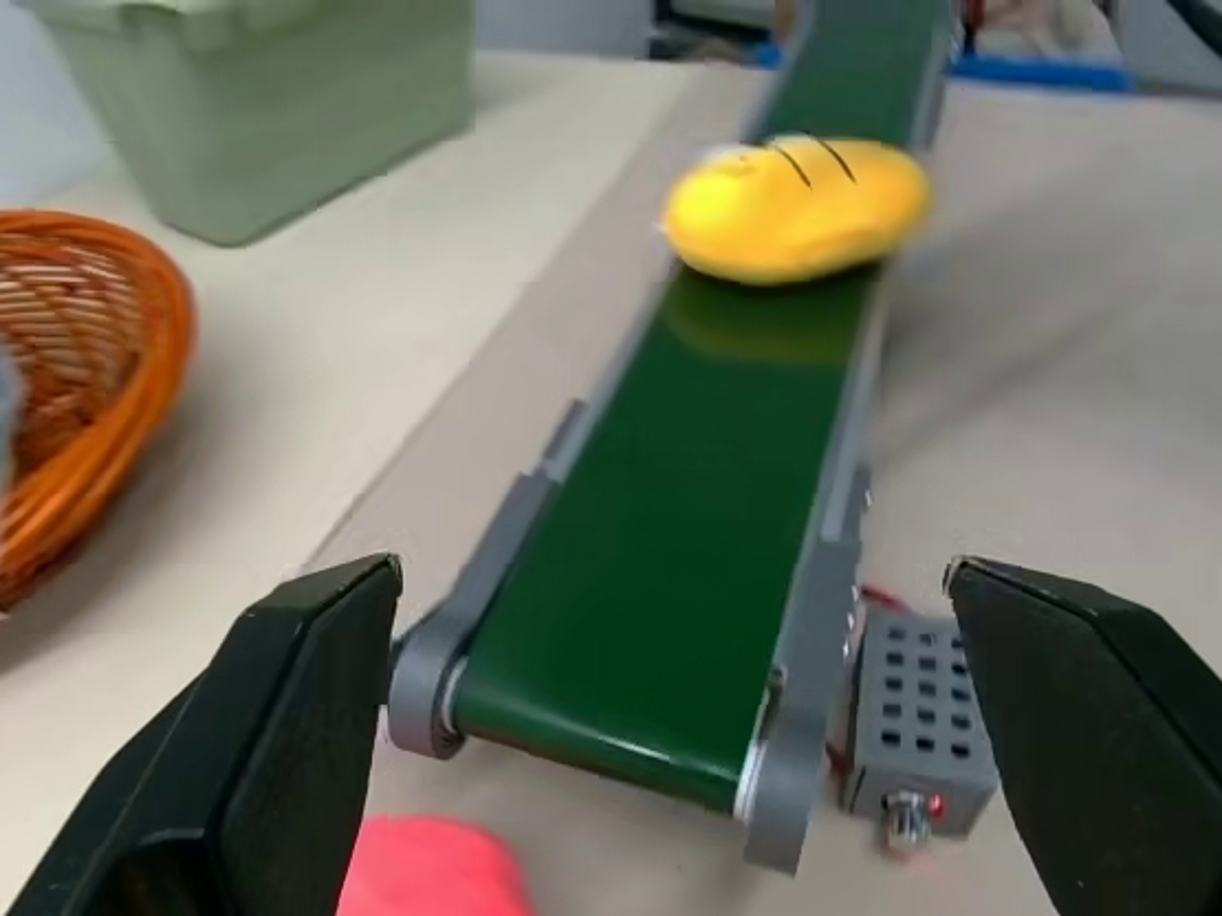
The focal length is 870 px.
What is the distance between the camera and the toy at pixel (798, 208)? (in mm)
Maybe 327 millimeters.

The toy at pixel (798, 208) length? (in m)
It's 0.10 meters long.

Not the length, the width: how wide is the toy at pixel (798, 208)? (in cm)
Approximately 6 centimeters.

